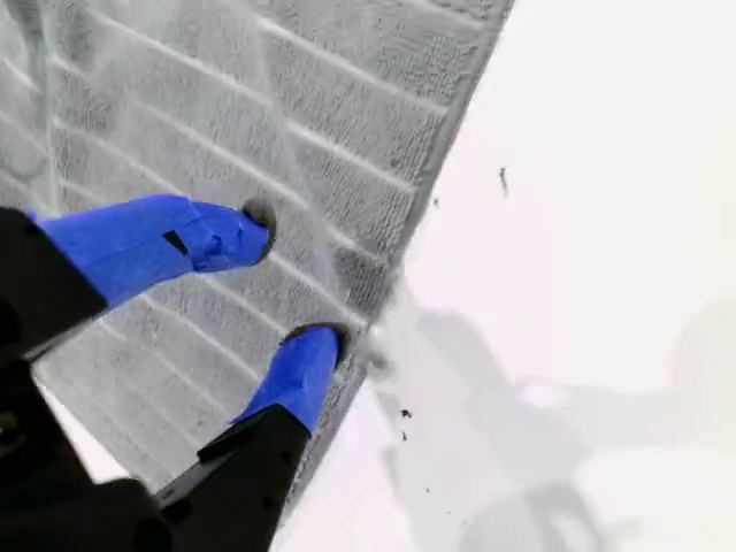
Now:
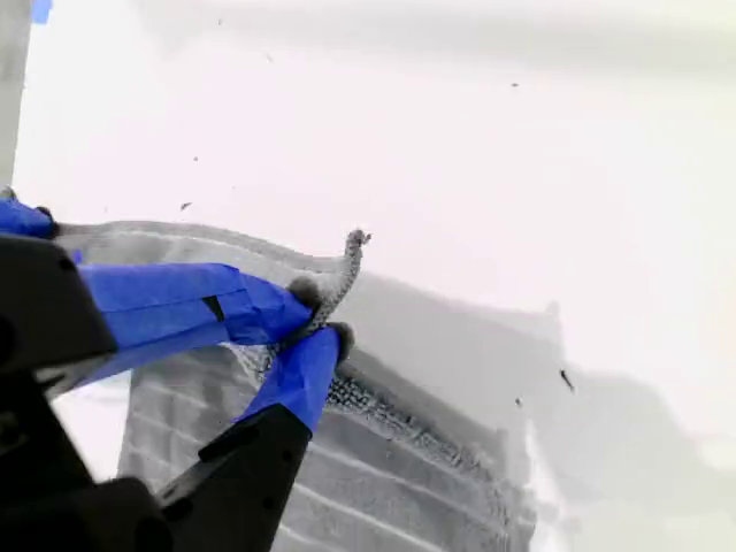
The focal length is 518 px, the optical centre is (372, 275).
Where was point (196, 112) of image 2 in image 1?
out of view
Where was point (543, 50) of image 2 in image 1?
out of view
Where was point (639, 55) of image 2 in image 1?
out of view
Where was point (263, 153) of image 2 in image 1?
out of view
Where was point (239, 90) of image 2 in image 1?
out of view
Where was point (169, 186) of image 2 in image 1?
out of view
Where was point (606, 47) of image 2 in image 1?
out of view
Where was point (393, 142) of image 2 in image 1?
out of view
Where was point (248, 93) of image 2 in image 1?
out of view
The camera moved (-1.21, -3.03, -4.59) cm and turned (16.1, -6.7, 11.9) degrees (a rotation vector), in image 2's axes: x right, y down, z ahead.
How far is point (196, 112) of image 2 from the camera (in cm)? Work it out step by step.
Same point in image 1: out of view, so can't triangulate
Depth ≈ 29.3 cm
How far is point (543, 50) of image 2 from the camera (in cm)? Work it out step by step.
Same point in image 1: out of view, so can't triangulate
Depth ≈ 21.6 cm
